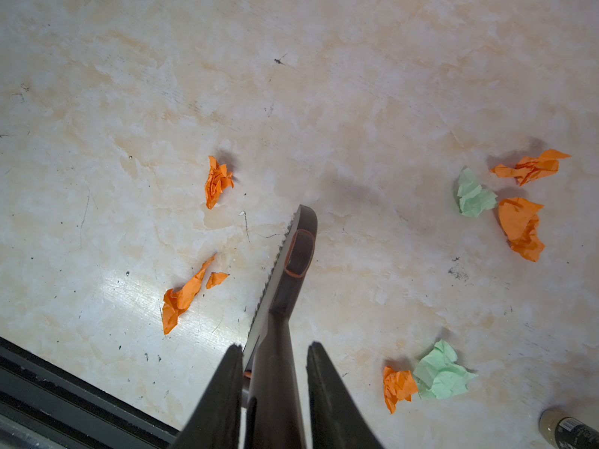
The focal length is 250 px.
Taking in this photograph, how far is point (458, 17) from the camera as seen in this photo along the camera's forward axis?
339 millimetres

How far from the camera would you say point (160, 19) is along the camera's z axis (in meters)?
0.28

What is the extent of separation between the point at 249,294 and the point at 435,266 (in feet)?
0.75

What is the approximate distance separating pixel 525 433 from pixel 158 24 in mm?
636

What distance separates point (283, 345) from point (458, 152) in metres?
0.34

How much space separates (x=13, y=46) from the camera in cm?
25.2

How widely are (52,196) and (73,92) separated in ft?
0.38

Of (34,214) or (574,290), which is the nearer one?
(34,214)

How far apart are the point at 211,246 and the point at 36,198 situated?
204mm

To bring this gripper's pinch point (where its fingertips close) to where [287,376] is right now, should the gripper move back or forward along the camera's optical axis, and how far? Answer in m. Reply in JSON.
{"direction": "back", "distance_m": 0.017}

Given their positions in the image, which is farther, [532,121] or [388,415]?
[532,121]

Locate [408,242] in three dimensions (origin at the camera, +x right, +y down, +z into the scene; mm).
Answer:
(130, 20, 323)

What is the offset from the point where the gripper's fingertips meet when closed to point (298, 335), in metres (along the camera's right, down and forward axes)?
(0.008, 0.074, 0.204)

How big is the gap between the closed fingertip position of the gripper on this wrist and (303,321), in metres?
0.21

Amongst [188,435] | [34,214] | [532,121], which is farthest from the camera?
[532,121]

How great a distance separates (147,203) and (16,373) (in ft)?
0.73

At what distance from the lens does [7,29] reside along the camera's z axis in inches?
9.89

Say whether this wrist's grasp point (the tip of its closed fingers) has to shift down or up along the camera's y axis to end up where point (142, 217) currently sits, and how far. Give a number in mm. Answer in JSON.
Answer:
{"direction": "up", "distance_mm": 54}

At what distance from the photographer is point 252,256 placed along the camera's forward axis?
0.29 m

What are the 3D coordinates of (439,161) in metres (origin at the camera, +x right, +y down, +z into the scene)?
(0.172, -0.075, 0.331)

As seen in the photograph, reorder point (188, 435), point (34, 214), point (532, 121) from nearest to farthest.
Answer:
point (188, 435) → point (34, 214) → point (532, 121)

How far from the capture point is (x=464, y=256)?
33.4cm

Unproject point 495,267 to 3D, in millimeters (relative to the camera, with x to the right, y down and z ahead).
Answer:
(239, 48, 340)

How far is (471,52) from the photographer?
34.0 centimetres

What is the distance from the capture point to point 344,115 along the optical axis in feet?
1.03

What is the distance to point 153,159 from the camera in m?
0.28
